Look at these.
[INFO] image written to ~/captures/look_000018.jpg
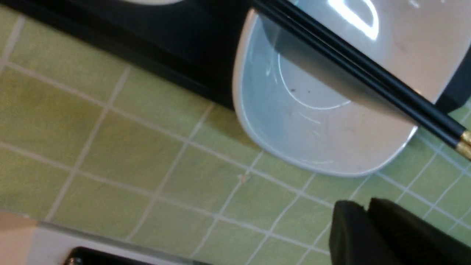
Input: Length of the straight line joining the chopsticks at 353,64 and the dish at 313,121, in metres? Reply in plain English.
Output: Around 0.041 meters.
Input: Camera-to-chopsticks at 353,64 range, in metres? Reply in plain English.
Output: About 0.185 meters from the camera.
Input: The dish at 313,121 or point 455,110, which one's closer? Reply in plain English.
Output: The dish at 313,121 is nearer.
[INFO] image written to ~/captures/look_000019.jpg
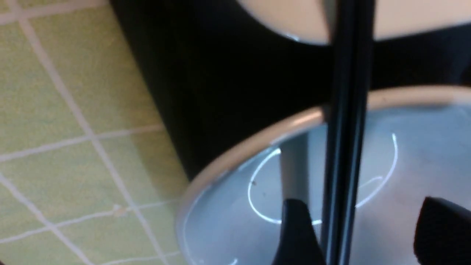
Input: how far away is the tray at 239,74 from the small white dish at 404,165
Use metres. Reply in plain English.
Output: It comes to 0.087 meters.
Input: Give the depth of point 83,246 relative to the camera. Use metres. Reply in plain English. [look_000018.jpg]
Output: About 0.201 meters.
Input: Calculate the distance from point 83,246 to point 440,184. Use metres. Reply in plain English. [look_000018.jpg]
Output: roughly 0.279 meters
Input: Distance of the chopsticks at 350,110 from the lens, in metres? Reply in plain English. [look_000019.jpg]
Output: 0.098 meters from the camera.
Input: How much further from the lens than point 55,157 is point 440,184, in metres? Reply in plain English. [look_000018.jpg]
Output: Depth difference is 0.111 meters.
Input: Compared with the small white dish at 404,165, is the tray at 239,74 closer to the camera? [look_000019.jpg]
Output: yes
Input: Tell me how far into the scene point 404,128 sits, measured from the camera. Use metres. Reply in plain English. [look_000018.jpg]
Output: About 0.212 meters from the camera.
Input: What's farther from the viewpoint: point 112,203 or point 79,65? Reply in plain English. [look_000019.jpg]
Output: I think point 112,203.
